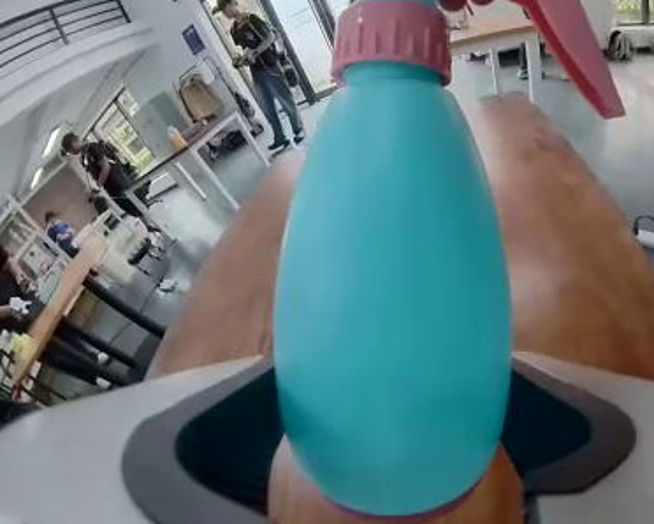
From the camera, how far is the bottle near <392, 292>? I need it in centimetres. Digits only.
7.2
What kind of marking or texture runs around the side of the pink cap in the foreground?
Vertical ridges
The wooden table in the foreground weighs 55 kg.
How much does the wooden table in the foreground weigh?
55 kg
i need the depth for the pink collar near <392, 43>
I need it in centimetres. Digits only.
6.6
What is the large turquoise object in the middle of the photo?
A spray bottle
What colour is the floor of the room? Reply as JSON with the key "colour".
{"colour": "grey"}
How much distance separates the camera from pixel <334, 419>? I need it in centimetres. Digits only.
8.1
